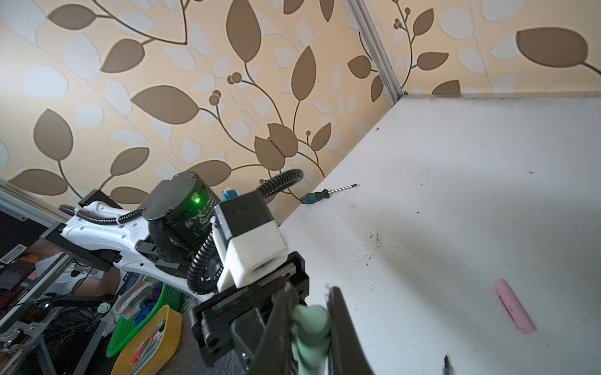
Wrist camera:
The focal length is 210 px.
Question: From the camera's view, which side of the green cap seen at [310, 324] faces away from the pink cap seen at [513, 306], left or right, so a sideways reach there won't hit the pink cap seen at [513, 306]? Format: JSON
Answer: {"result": "left"}

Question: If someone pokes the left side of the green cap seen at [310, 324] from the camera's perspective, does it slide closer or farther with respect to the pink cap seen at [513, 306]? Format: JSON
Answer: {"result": "closer"}

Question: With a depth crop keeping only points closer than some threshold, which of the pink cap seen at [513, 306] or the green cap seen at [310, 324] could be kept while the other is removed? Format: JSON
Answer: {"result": "the green cap"}

